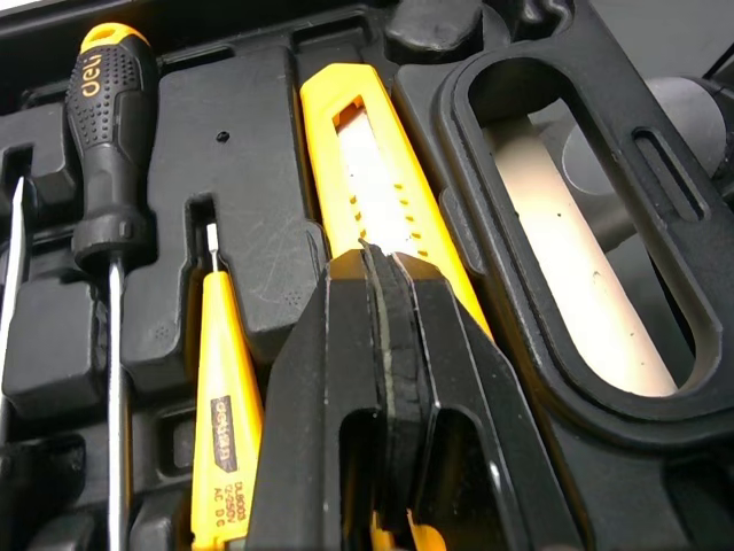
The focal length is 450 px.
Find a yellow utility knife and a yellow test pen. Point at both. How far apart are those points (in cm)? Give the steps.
Yellow utility knife: pixel (367, 172), depth ≈ 11.3 cm
Yellow test pen: pixel (231, 392), depth ≈ 9.7 cm
Difference across the image ≈ 5.9 cm
Depth difference = 11.3 - 9.7 = 1.6 cm
Total distance = √(difference across the image² + depth difference²) = √(5.9² + 1.6²) = 6.1 cm
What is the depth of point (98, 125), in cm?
12.2
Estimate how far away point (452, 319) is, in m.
0.073
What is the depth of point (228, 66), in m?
0.133
